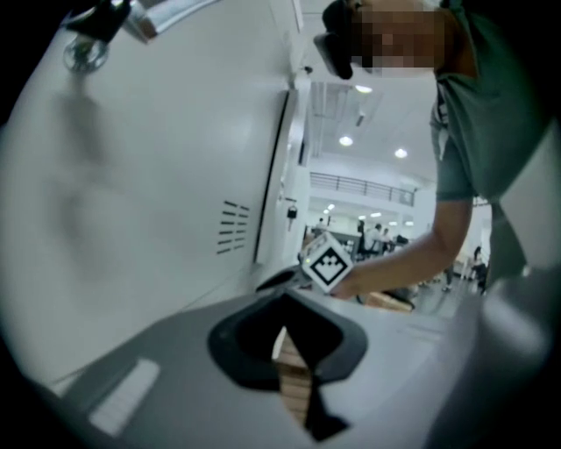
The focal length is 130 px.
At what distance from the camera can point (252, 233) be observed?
0.231m

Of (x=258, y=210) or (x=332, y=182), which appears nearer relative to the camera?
(x=258, y=210)

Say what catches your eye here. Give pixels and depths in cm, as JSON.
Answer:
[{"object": "large white door", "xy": [166, 175], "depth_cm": 6.8}]

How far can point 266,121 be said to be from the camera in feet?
0.608

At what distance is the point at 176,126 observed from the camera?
2.44 inches

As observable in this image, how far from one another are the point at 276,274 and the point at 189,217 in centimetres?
24.0

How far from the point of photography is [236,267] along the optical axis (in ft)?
0.625

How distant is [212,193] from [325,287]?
0.209 metres

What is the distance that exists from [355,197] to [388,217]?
198.1 cm

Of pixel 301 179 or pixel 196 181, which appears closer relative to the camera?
pixel 196 181

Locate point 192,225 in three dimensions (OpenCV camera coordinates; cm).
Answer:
(-7.5, 0.1, 9.9)

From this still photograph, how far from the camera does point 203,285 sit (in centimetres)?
12.2

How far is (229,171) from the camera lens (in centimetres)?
13.2

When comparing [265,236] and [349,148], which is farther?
[349,148]

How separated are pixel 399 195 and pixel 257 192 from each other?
7719 mm

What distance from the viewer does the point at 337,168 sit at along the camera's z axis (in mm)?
5833

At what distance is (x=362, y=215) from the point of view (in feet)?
19.023

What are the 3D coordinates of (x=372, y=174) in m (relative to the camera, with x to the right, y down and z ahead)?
(4.407, -2.458, 5.423)
